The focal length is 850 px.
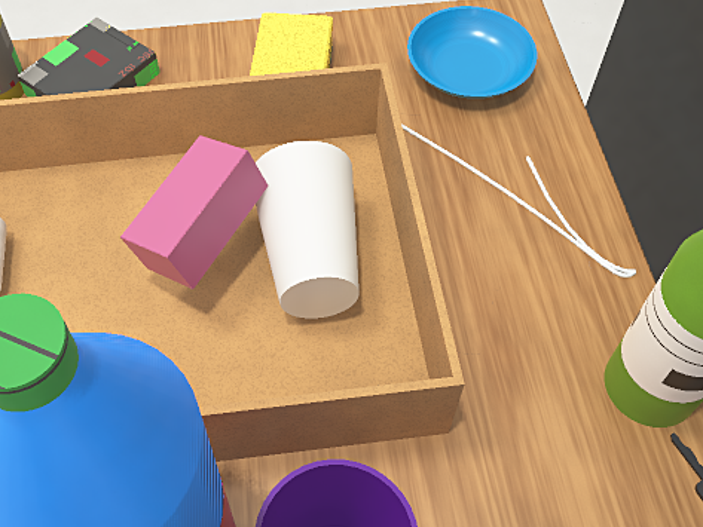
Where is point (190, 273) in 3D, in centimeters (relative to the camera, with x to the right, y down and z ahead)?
(-10.2, 0.7, 53.8)

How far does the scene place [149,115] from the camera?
62.7 cm

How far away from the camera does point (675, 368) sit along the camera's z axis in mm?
496

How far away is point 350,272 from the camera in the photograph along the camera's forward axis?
548mm

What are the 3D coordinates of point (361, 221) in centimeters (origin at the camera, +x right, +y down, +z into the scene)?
(0.7, -3.1, 63.7)

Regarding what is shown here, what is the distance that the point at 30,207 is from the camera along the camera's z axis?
63.6 cm

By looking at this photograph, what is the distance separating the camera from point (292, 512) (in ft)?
1.566

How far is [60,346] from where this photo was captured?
0.766ft

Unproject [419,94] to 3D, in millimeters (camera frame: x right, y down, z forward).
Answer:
(57, -142, 713)

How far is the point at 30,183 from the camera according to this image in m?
0.649

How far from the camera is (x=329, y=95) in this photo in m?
0.639

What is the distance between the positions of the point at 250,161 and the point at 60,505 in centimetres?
32.3

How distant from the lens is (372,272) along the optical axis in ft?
2.011

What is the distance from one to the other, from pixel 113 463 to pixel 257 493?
0.273 meters
